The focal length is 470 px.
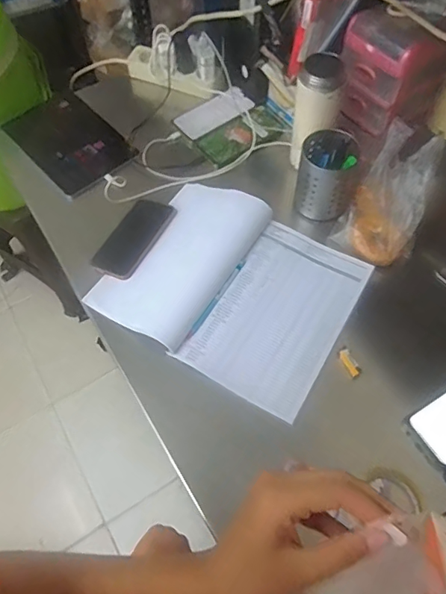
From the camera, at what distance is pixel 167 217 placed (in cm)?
81.6

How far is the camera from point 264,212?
81.0cm

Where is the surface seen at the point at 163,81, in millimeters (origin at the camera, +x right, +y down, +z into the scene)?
(-122, -442, 966)

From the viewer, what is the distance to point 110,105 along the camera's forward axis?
1.055 meters

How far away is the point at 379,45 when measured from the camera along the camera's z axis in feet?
2.508

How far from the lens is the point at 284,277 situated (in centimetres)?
75.4

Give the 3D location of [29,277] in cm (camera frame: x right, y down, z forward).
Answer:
(-67.1, -6.6, 164.9)

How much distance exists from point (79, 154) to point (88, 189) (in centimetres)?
11.1

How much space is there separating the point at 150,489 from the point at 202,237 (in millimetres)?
807

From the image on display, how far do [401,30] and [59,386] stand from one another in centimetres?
136.0

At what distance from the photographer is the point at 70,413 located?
1.382 metres

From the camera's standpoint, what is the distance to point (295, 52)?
2.535ft

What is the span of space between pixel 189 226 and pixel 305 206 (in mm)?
203

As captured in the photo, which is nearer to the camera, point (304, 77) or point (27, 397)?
point (304, 77)

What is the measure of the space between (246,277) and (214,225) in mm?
110

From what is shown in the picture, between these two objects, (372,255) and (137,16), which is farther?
(137,16)

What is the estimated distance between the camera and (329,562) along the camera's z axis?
0.283 m

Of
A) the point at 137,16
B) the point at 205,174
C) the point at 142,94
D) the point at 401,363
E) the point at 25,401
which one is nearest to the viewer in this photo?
the point at 401,363

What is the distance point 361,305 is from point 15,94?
848mm

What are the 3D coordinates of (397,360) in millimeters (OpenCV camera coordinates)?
(259, 94, 699)

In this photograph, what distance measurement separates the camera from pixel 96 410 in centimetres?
137.5

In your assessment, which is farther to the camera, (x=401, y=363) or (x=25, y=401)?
(x=25, y=401)

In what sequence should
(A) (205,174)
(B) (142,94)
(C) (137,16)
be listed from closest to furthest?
(A) (205,174) < (B) (142,94) < (C) (137,16)
